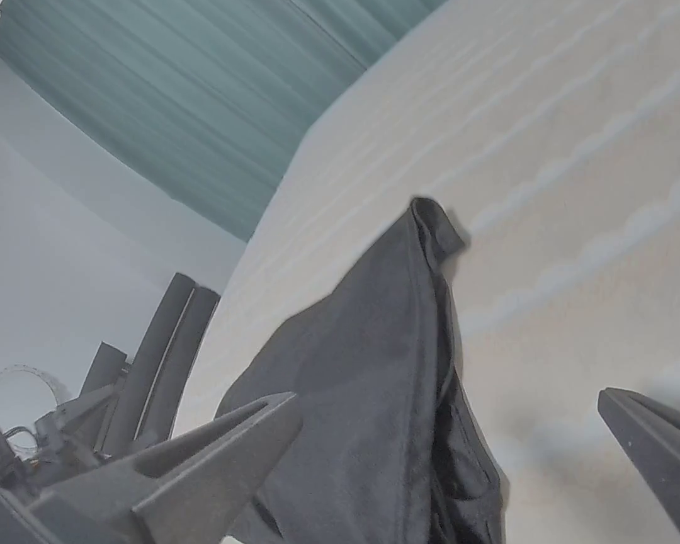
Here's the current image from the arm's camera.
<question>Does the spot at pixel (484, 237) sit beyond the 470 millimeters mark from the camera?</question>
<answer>No.</answer>
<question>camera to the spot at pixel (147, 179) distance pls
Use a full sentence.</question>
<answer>The distance between the lens and the spot at pixel (147, 179) is 228.5 centimeters.</answer>
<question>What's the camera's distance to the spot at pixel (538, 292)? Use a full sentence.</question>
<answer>Measured from the camera, the spot at pixel (538, 292) is 15.1 centimeters away.</answer>
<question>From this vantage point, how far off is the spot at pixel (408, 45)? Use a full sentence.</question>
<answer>The range from the camera to the spot at pixel (408, 45) is 86.1 centimeters.</answer>
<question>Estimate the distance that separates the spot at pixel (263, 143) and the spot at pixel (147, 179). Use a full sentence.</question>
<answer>As the crow flies, the spot at pixel (263, 143) to the spot at pixel (147, 179) is 101.5 centimeters.</answer>
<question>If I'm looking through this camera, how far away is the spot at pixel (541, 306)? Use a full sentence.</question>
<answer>The estimated depth of the spot at pixel (541, 306) from the camera is 14.7 centimeters.</answer>
